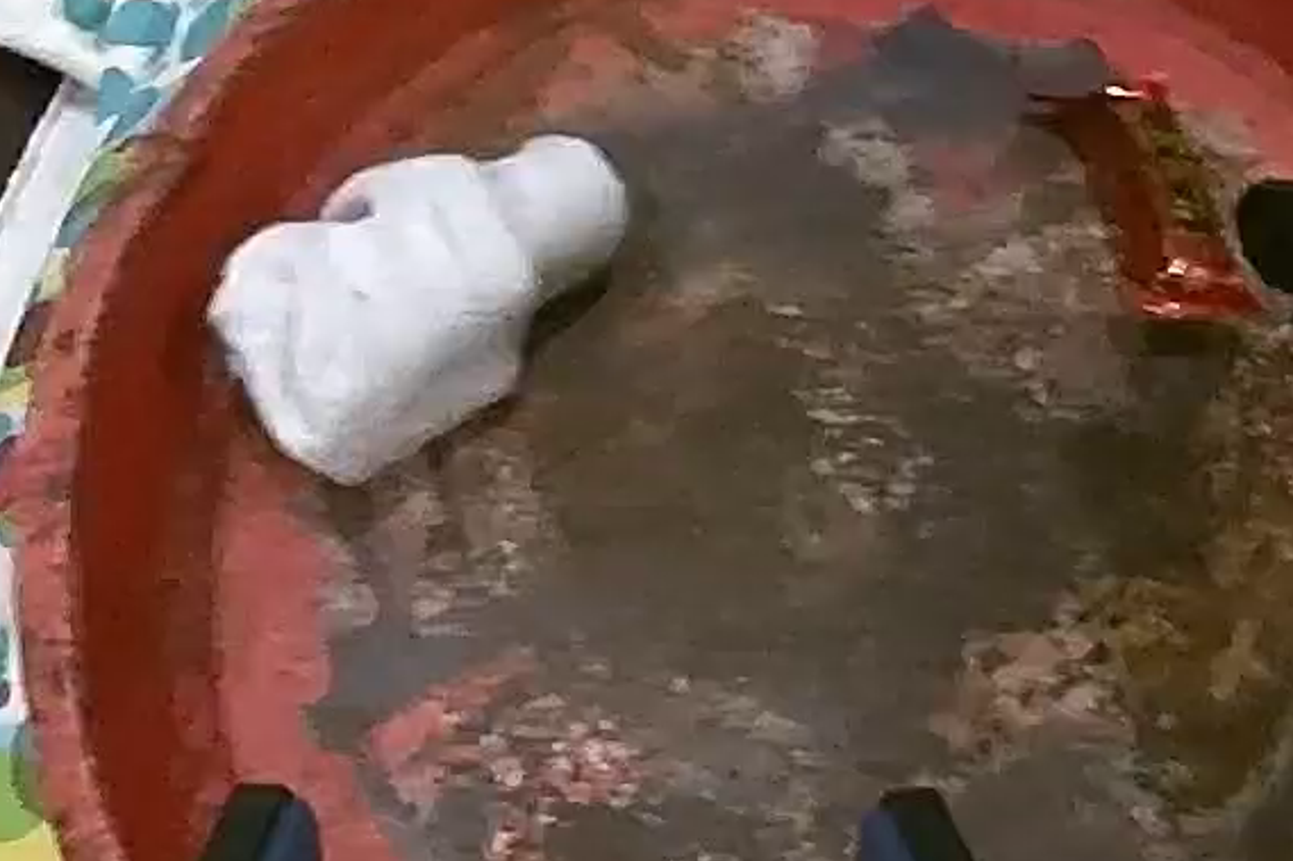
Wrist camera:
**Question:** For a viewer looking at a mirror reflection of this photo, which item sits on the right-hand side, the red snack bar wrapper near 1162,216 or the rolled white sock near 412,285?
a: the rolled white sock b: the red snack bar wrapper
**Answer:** a

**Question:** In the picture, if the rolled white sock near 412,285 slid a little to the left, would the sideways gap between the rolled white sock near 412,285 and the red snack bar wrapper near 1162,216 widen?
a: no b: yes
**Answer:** b

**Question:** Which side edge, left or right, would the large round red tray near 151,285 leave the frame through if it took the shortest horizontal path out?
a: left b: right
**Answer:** a

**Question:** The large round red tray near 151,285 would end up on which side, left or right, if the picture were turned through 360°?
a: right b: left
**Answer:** b

